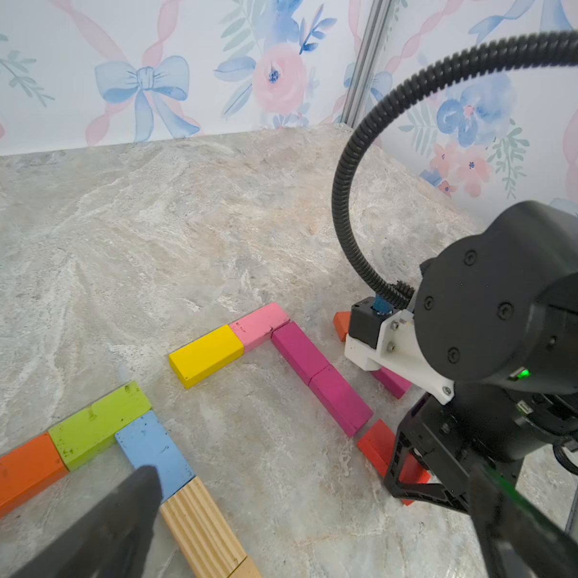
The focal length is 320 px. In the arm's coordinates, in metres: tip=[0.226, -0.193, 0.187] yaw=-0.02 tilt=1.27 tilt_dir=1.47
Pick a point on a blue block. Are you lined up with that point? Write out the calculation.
Blue block: pixel (144, 440)
Spot straight below the gripper: (256, 565)
Error right in the image ≈ -0.087 m
Error up in the image ≈ 0.063 m
Image right, in the arm's axes = (cos(yaw), sin(yaw)) = (cos(-0.02), sin(-0.02)) = (1.000, -0.020)
Image up, in the arm's axes = (-sin(yaw), cos(yaw)) = (0.020, 1.000)
Move = error right × image right + error up × image up = -0.087 × (1.000, -0.020) + 0.063 × (0.020, 1.000) = (-0.086, 0.065) m
Target = tip + move = (0.226, -0.193) + (-0.086, 0.065) = (0.140, -0.128) m
Length of the move = √((-0.086)² + 0.065²) = 0.108 m
Lined up (within 0.02 m)? 0.108 ≥ 0.02, so no
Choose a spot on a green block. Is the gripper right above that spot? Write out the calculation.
Green block: pixel (83, 436)
Spot straight below the gripper: (256, 565)
Error right in the image ≈ -0.127 m
Error up in the image ≈ 0.062 m
Image right, in the arm's axes = (cos(yaw), sin(yaw)) = (cos(-0.02), sin(-0.02)) = (1.000, -0.020)
Image up, in the arm's axes = (-sin(yaw), cos(yaw)) = (0.020, 1.000)
Move = error right × image right + error up × image up = -0.127 × (1.000, -0.020) + 0.062 × (0.020, 1.000) = (-0.126, 0.065) m
Target = tip + move = (0.226, -0.193) + (-0.126, 0.065) = (0.100, -0.128) m
Length of the move = √((-0.126)² + 0.065²) = 0.142 m
Lined up (within 0.02 m)? 0.142 ≥ 0.02, so no
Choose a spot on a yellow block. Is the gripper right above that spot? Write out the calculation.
Yellow block: pixel (217, 348)
Spot straight below the gripper: (256, 565)
Error right in the image ≈ -0.053 m
Error up in the image ≈ 0.143 m
Image right, in the arm's axes = (cos(yaw), sin(yaw)) = (cos(-0.02), sin(-0.02)) = (1.000, -0.020)
Image up, in the arm's axes = (-sin(yaw), cos(yaw)) = (0.020, 1.000)
Move = error right × image right + error up × image up = -0.053 × (1.000, -0.020) + 0.143 × (0.020, 1.000) = (-0.050, 0.144) m
Target = tip + move = (0.226, -0.193) + (-0.050, 0.144) = (0.176, -0.049) m
Length of the move = √((-0.050)² + 0.144²) = 0.152 m
Lined up (within 0.02 m)? 0.152 ≥ 0.02, so no
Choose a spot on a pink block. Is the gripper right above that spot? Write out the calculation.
Pink block: pixel (256, 326)
Spot straight below the gripper: (256, 565)
Error right in the image ≈ -0.022 m
Error up in the image ≈ 0.174 m
Image right, in the arm's axes = (cos(yaw), sin(yaw)) = (cos(-0.02), sin(-0.02)) = (1.000, -0.020)
Image up, in the arm's axes = (-sin(yaw), cos(yaw)) = (0.020, 1.000)
Move = error right × image right + error up × image up = -0.022 × (1.000, -0.020) + 0.174 × (0.020, 1.000) = (-0.019, 0.174) m
Target = tip + move = (0.226, -0.193) + (-0.019, 0.174) = (0.207, -0.019) m
Length of the move = √((-0.019)² + 0.174²) = 0.175 m
Lined up (within 0.02 m)? 0.175 ≥ 0.02, so no
